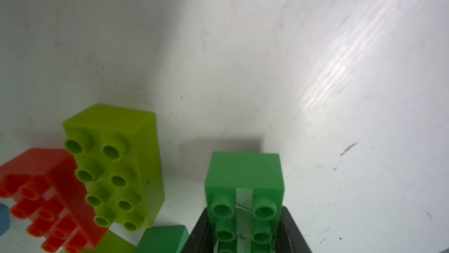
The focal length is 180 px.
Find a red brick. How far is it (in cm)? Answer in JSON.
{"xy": [59, 178], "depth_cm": 9.9}
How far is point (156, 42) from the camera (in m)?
0.078
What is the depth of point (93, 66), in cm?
8.4
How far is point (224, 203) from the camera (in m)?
0.070
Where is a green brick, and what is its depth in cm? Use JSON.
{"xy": [244, 175], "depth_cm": 7.6}
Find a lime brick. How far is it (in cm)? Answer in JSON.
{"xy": [113, 167], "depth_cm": 8.4}
